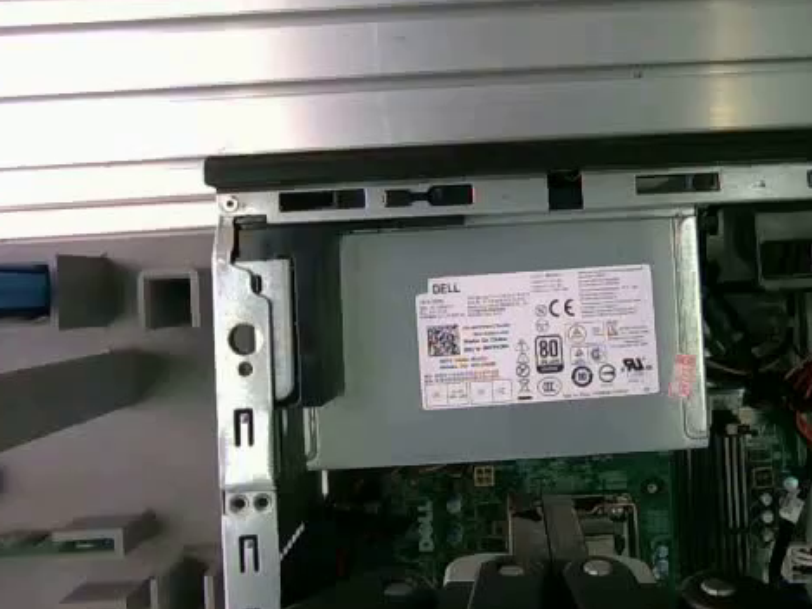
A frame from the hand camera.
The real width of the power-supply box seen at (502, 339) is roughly 7.6 centimeters.
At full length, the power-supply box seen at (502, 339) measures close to 11.6 centimeters.
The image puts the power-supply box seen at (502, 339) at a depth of 22.2 centimeters.
